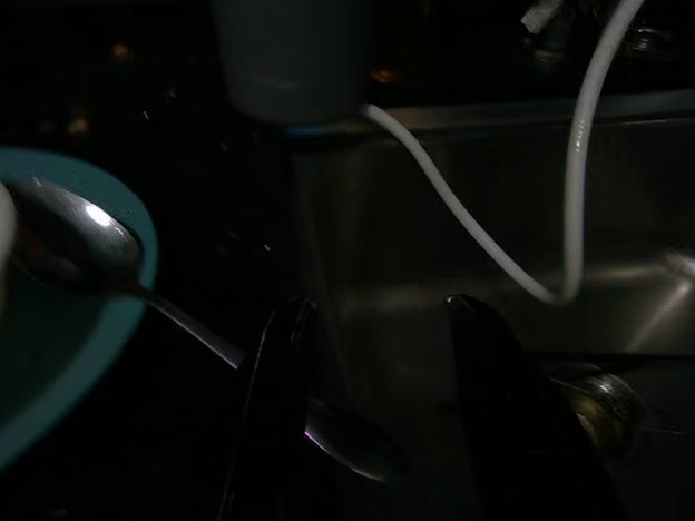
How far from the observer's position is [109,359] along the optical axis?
16.9 cm

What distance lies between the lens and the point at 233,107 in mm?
362

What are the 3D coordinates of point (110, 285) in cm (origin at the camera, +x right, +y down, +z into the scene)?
(-10.1, 1.1, 19.4)

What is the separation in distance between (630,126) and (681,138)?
0.061m

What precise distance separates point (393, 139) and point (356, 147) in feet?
0.104

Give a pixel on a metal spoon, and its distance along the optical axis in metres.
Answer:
[74,237], 0.199 metres

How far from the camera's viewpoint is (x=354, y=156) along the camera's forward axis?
37.5 centimetres

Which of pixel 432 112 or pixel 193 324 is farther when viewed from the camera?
pixel 432 112

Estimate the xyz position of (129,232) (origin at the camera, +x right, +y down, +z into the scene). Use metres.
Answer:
(-0.099, -0.013, 0.207)

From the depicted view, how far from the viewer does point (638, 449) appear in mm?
418

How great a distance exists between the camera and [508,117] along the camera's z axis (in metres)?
0.401

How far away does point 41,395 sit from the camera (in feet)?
0.514

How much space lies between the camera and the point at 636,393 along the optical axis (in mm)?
461

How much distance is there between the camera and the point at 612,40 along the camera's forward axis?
30.7cm

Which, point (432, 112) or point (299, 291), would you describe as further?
point (432, 112)

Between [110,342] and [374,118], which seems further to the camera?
[374,118]

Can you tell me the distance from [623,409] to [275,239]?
402 mm

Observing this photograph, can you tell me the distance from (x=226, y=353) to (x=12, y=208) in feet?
0.330
